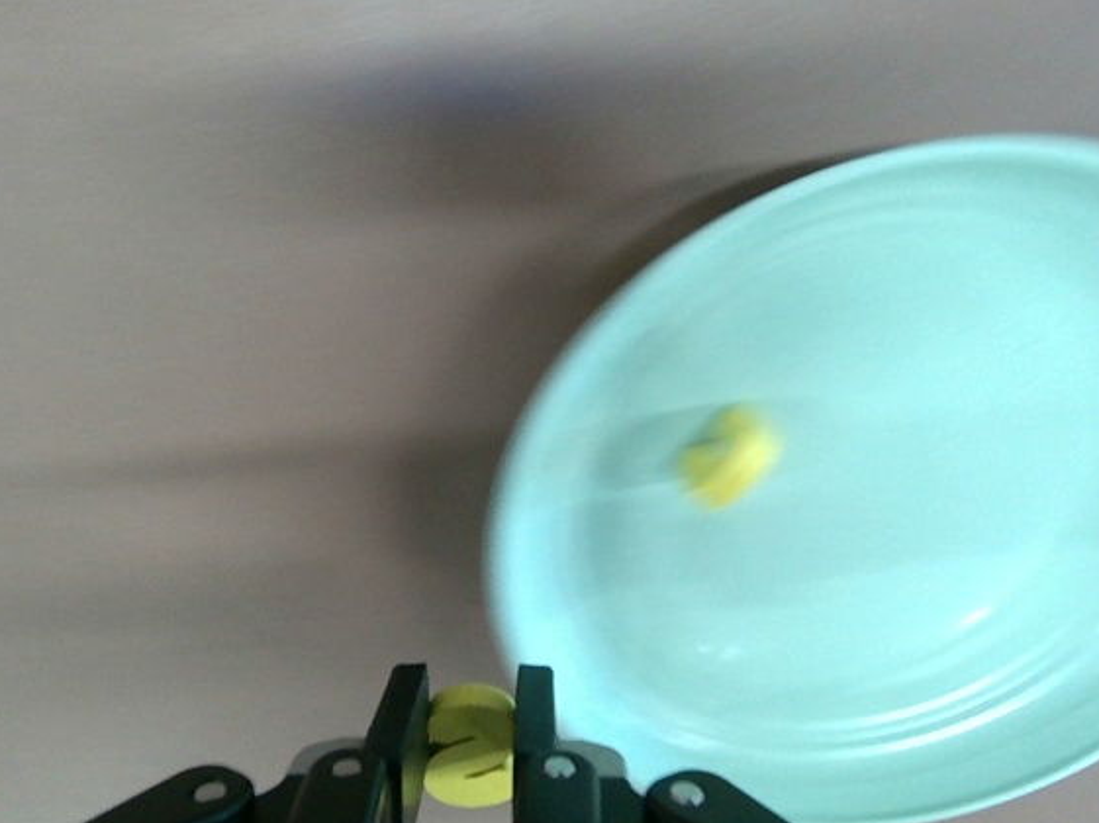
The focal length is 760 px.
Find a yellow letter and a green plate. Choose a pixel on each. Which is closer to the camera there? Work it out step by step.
Yellow letter: pixel (469, 749), depth ≈ 14.4 cm
Green plate: pixel (913, 612), depth ≈ 21.9 cm
Compare the depths: 14.4 < 21.9
Closer to the camera: yellow letter
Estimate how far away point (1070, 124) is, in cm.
16.5
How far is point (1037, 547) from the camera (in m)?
0.209
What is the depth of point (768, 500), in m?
0.204
